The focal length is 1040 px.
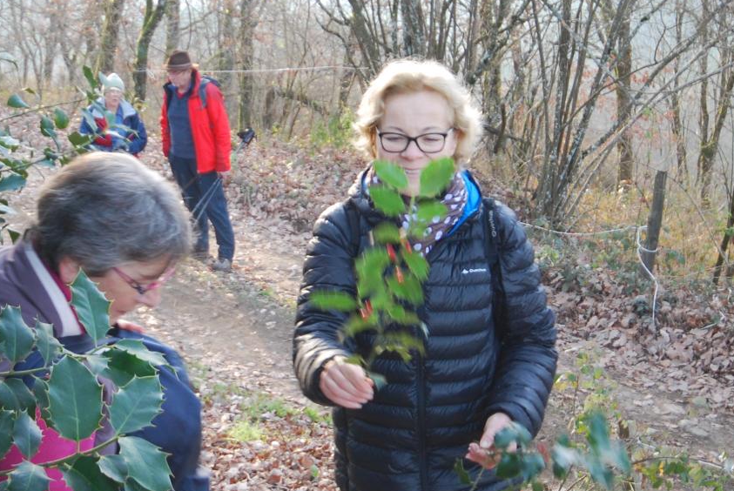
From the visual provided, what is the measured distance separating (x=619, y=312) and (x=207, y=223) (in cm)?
442

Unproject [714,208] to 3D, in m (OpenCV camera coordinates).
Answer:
(4.26, -0.47, 13.36)

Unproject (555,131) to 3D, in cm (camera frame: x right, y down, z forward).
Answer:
(215, -133, 1230)

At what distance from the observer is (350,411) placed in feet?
10.3

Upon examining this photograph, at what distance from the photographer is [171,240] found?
2118 millimetres

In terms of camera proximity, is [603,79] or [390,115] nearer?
[390,115]

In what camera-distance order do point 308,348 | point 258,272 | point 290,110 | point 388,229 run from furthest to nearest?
point 290,110 > point 258,272 > point 308,348 > point 388,229

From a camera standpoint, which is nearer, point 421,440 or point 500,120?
point 421,440

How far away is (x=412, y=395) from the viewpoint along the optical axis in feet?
9.92

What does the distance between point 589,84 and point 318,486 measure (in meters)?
7.35

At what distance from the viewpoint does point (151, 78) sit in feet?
66.7

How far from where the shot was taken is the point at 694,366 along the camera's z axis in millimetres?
10269

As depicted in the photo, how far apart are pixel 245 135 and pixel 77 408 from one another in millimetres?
11310

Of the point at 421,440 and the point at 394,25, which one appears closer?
the point at 421,440

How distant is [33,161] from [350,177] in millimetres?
12022

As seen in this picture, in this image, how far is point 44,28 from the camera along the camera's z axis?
28928mm

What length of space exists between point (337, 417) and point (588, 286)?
852 cm

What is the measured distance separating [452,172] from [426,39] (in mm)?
11077

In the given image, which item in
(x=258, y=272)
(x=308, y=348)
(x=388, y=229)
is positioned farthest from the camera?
(x=258, y=272)

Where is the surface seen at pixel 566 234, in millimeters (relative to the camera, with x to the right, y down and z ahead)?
(2162, -125, 11698)

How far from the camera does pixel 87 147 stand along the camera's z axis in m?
3.48

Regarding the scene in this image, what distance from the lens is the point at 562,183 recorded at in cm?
1234

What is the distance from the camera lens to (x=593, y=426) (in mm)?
1614
